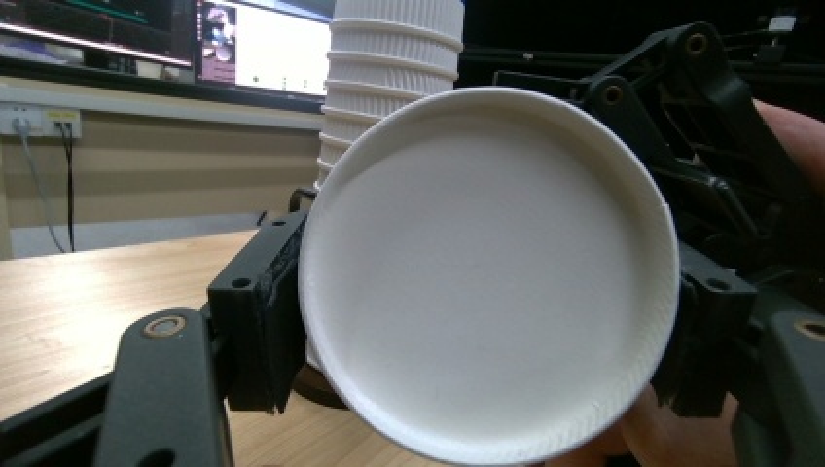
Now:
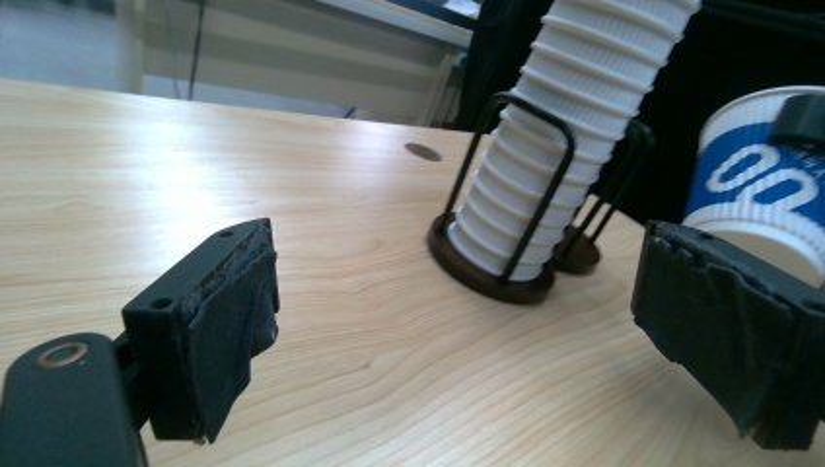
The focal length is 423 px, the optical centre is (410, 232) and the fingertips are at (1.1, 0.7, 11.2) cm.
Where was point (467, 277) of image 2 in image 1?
[318, 393]
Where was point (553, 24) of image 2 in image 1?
[334, 85]
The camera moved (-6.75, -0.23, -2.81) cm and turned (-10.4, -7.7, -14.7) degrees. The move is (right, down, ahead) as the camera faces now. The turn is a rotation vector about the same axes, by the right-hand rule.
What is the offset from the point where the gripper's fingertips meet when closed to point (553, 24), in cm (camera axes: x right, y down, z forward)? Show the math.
Match in image 1: (334, 85)
Lens distortion: small
Without the rotation = (334, 85) rotated by (10.4, 7.7, 14.7) degrees = (440, -14)
Parallax in x = 440 - 553 = -113 px
Pixels from centre = 440 - 410 = 30 px
Depth = (focal length · move right - pixels from centre · move ahead) / parallax = (423 · (-6.75) - 30 · (-2.81)) / (-113) = (-2855.25 - (-84.3)) / (-113) = -2770.95 / (-113) = 24.5 cm
Right of the camera = (x - centre x) · depth / focal length = (553 - 410) · 24.5 / 423 = 8.3 cm
Down from the camera = (y - centre y) · depth / focal length = (24 - 232) · 24.5 / 423 = -12.0 cm
Offset = (right, down, depth) - fingertips = (8.3, -12.0, 24.5) - (1.1, 0.7, 11.2) = (7.2, -12.7, 13.3) cm
Would the fingertips close on that exact spot? no
